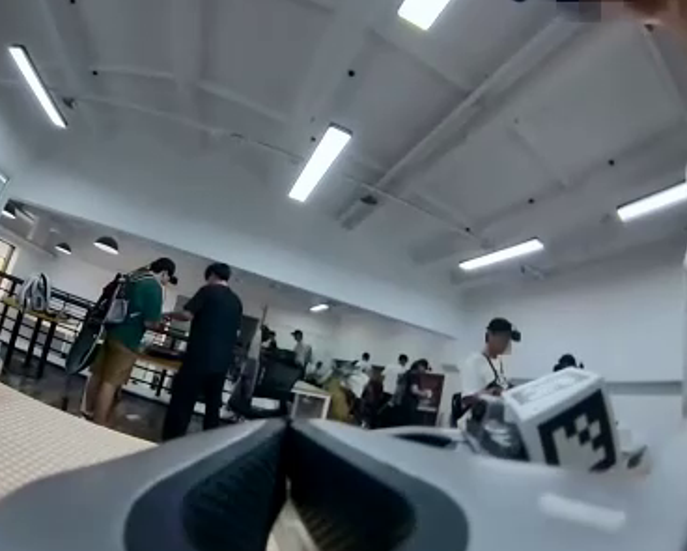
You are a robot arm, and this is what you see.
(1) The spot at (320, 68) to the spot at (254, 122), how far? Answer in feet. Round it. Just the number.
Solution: 4
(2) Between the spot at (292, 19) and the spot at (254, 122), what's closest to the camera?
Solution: spot at (292, 19)
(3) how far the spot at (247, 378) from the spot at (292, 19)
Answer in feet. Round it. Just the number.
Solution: 12
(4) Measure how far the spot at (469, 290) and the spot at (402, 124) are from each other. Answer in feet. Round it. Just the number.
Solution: 12
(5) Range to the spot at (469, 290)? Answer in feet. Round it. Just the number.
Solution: 18
